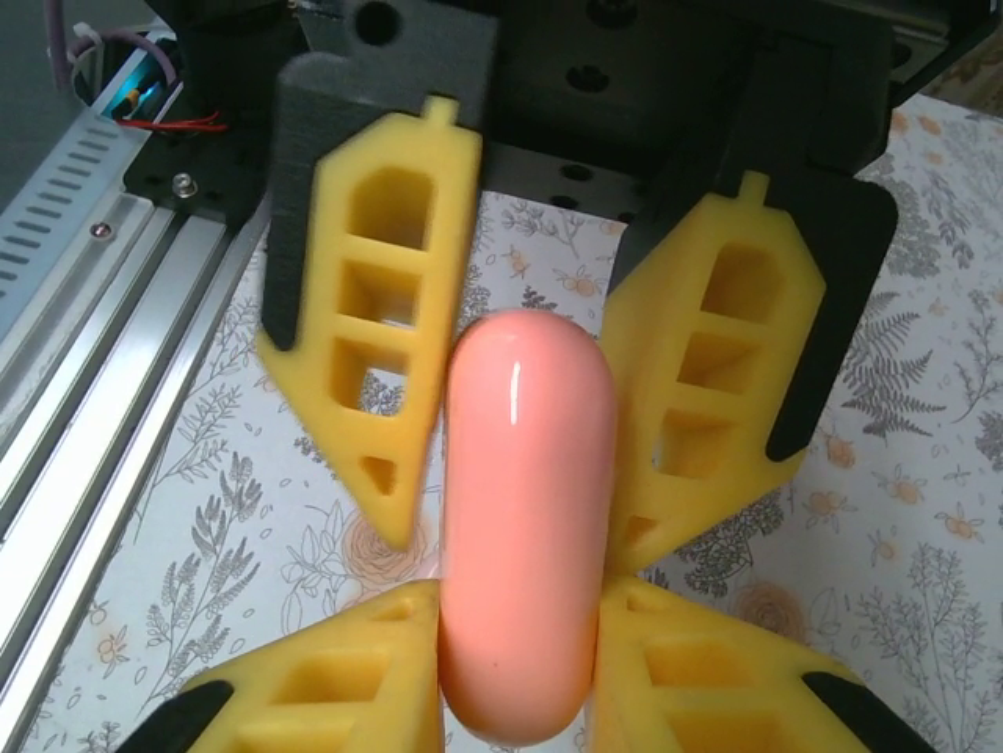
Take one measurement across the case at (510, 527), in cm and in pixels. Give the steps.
Physical size ≈ 2.1 cm
Edge pixels: (443, 525), (606, 530)
Apparent size = √((606 - 443)² + (530 - 525)²) = 163 px
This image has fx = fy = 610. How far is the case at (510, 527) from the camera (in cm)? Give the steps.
Distance = focal length · physical size / apparent size = 610 · 2.1 / 163 = 7.9 cm
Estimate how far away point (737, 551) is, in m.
0.319
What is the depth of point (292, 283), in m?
0.083
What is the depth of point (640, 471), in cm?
8.9
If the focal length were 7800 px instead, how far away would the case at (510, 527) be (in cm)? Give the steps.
Distance = focal length · physical size / apparent size = 7800 · 2.1 / 163 = 100.5 cm
